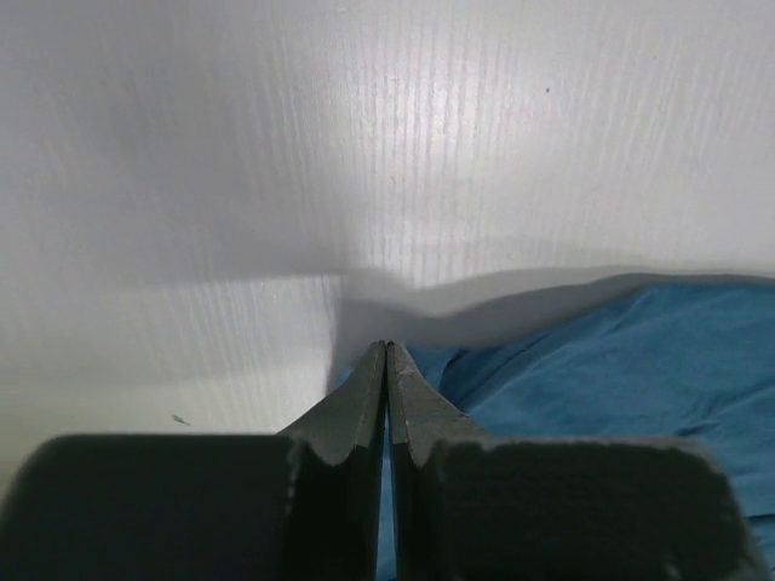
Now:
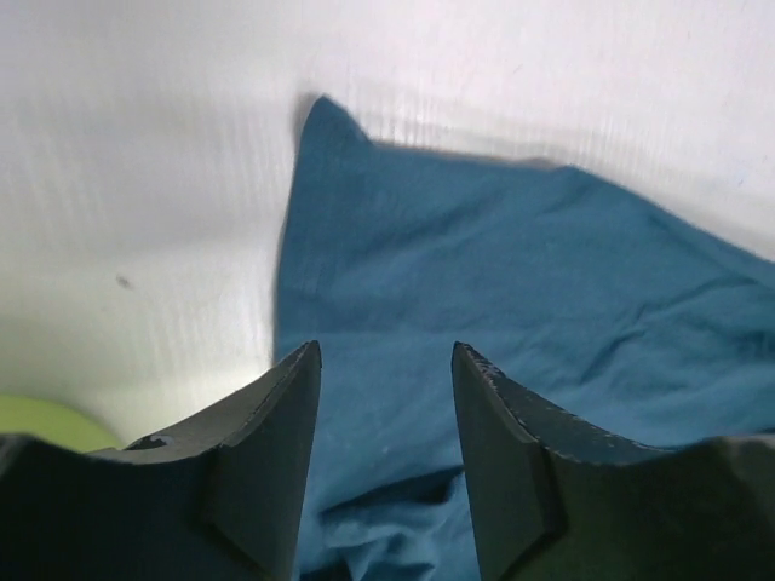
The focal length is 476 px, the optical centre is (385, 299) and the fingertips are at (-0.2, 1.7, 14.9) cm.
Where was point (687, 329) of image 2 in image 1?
[763, 417]
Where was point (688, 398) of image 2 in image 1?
[755, 478]
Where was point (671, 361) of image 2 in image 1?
[738, 450]
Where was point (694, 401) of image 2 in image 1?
[760, 480]
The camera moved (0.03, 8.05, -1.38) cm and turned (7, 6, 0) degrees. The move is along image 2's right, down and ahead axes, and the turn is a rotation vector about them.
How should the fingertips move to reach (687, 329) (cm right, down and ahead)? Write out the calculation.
Same point in image 1: (763, 417)
Lens distortion: small
With the camera's turn undone = (763, 417) rotated by (-7, -6, 0) degrees = (700, 470)
Parallax in y = 470 − 329 = 141 px
Pixels from centre = 470 − 299 = 171 px
Depth = (focal length × move down − pixels from centre × move ahead) / parallax = (476 × 8.05 − 171 × (-1.38)) / 141 = (3831.8 − (-235.98)) / 141 = 4067.78 / 141 = 28.8 cm
Right of the camera ≈ 18.6 cm
Down from the camera ≈ 1.9 cm
From the fingertips = (right, down, depth) − fingertips = (18.6, 1.9, 28.8) − (-0.2, 1.7, 14.9) = (18.8, 0.2, 13.9) cm
Would the fingertips close on that exact spot? no
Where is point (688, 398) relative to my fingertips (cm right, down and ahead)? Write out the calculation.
Same point in image 1: (755, 478)
Lens distortion: small
With the camera's turn undone = (755, 478) rotated by (-7, -6, 0) degrees = (697, 532)
Parallax in y = 532 − 398 = 134 px
Pixels from centre = 532 − 299 = 233 px
Depth = (focal length × move down − pixels from centre × move ahead) / parallax = (476 × 8.05 − 233 × (-1.38)) / 134 = (3831.8 − (-321.54)) / 134 = 4153.34 / 134 = 31.0 cm
Right of the camera ≈ 20.1 cm
Down from the camera ≈ 6.6 cm
From the fingertips = (right, down, depth) − fingertips = (20.1, 6.6, 31.0) − (-0.2, 1.7, 14.9) = (20.3, 4.9, 16.1) cm
Would the fingertips close on that exact spot? no
